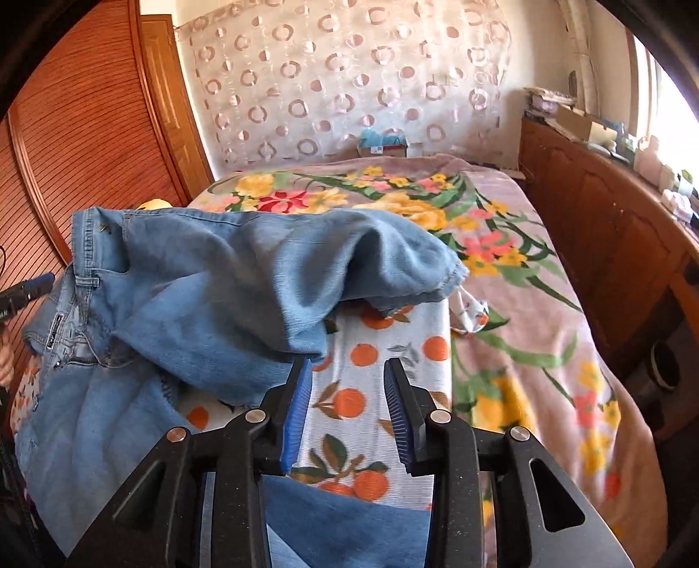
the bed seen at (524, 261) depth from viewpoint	0.602 m.
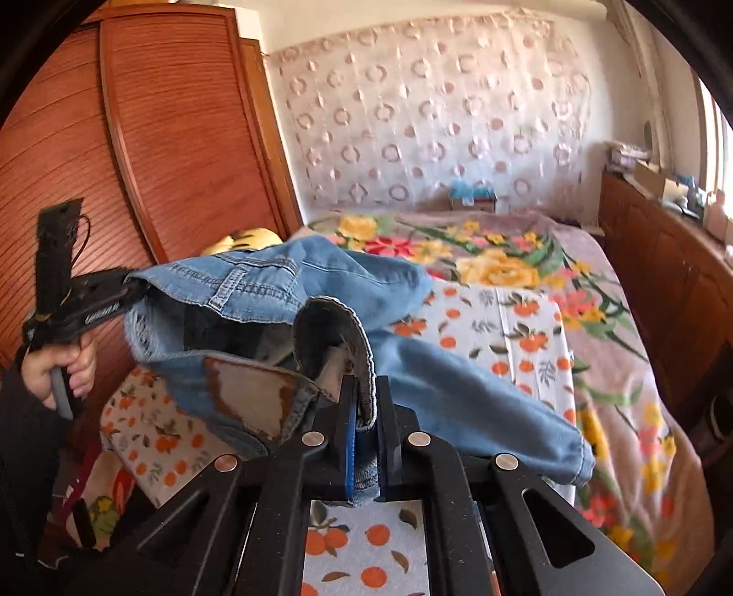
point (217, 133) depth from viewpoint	0.915 m.
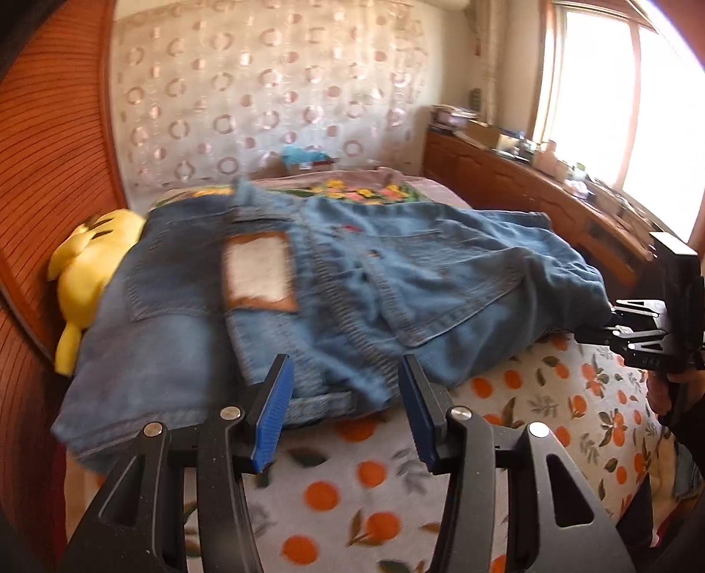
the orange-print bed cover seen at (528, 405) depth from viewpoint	0.179 m.
